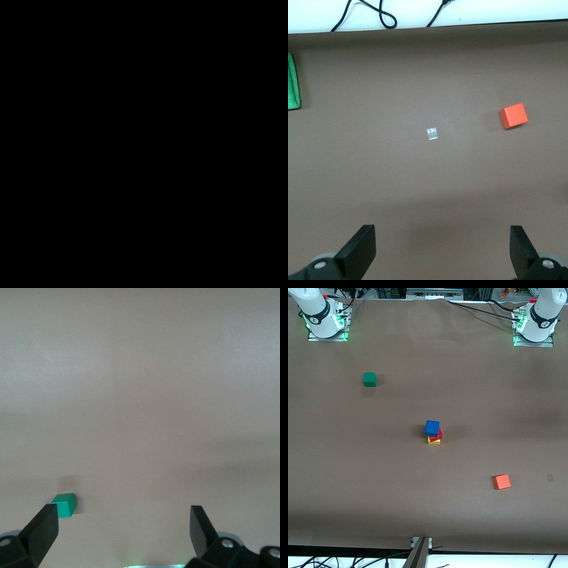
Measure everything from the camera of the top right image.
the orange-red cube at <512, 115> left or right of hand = right
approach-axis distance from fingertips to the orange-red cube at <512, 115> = 0.407 meters
